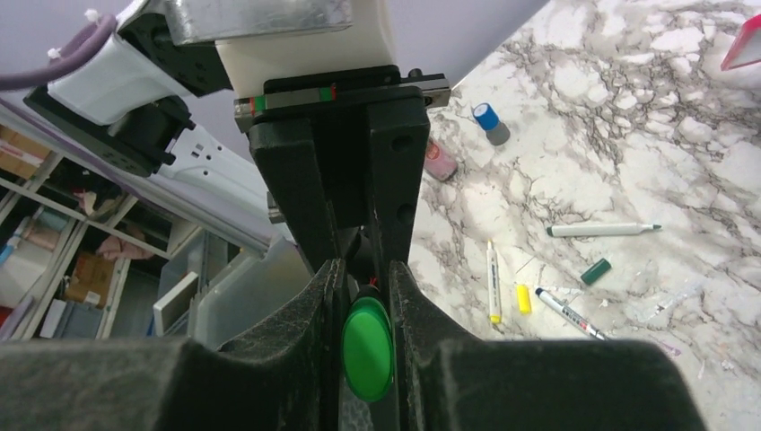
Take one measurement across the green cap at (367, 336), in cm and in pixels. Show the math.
Physical size ≈ 3.0 cm
Opposite edges: (367, 296), (367, 400)
Apparent size = 400 - 296 = 104 px
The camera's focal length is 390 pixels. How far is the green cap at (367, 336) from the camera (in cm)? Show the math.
Depth = focal length · physical size / apparent size = 390 · 3.0 / 104 = 11.2 cm
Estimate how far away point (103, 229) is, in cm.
216.5
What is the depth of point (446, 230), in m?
0.573
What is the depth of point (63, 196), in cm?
203.3
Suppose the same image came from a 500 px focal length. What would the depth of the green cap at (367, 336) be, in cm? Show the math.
Depth = focal length · physical size / apparent size = 500 · 3.0 / 104 = 14.4 cm
